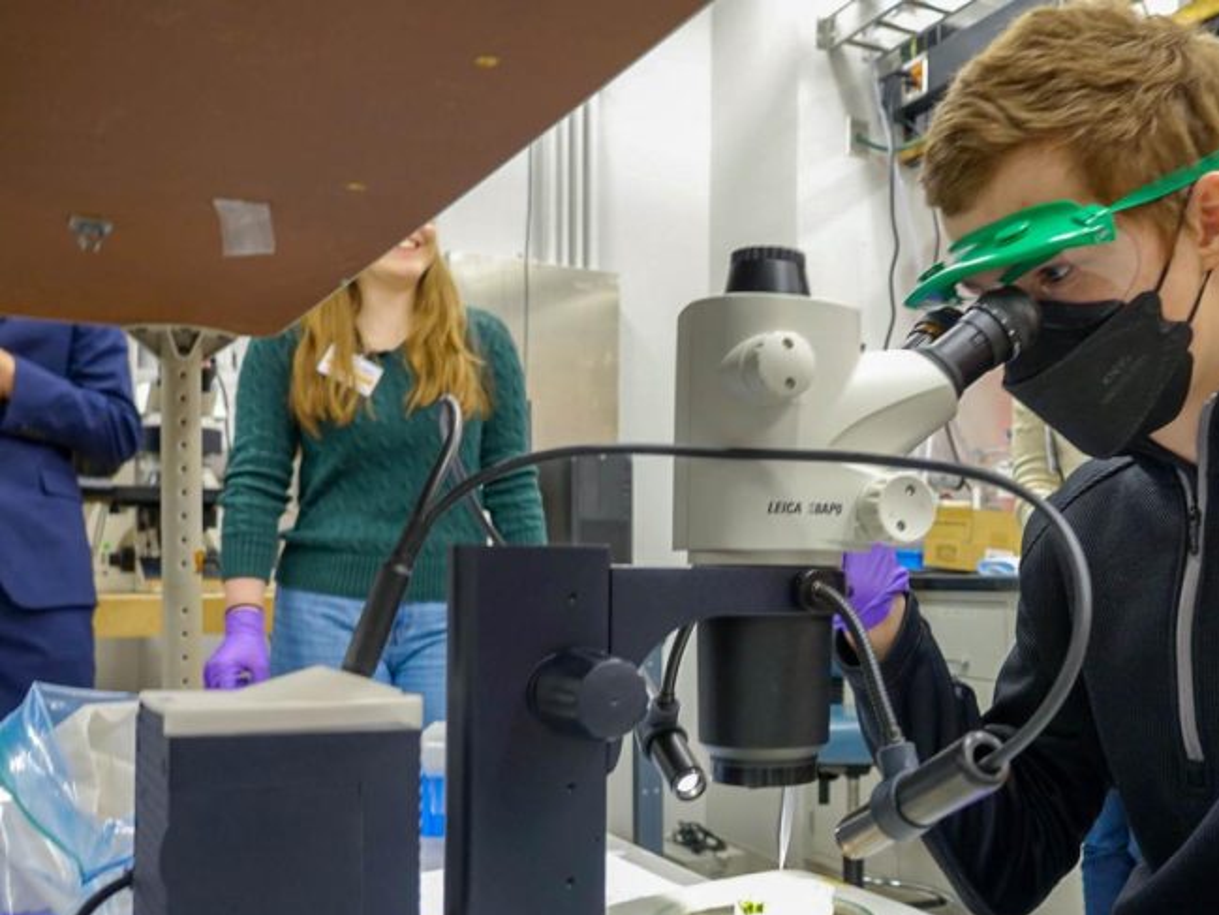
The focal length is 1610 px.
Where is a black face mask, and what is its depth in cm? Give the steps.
Location: (1107, 369)
Edge pixels: (1022, 403), (1189, 335)
Span in the image = √((1189 - 1022)² + (403 - 335)²) = 180 px
Actual span ≈ 10.5 cm
Depth = focal length · actual span / span in the image = 1610 · 10.5 / 180 = 93.9 cm
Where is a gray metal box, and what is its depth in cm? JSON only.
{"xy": [275, 840], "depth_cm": 55.8}
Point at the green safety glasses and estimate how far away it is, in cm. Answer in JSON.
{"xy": [1047, 235], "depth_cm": 84.1}
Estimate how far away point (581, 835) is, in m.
0.636
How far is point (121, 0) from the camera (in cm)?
62.7
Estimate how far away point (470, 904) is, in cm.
61.5
